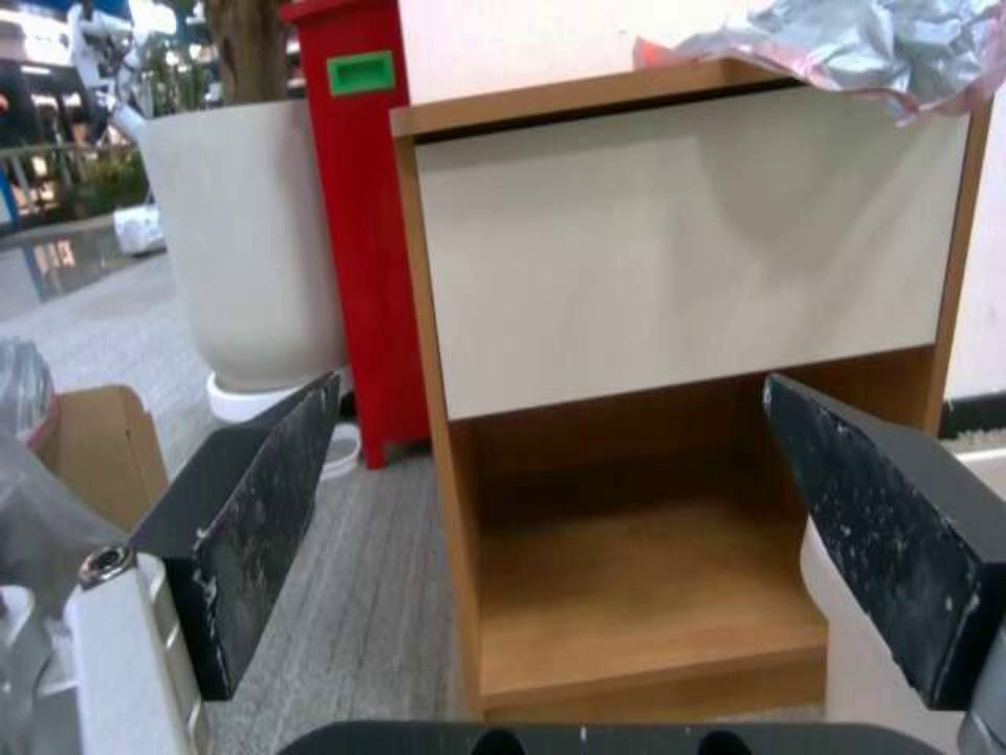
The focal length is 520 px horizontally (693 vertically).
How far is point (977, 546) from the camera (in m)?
0.070
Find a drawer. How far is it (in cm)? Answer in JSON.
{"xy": [672, 244], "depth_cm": 34.7}
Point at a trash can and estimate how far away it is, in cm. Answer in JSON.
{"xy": [351, 38], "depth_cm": 74.8}
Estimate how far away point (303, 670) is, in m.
0.599
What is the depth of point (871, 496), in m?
0.088
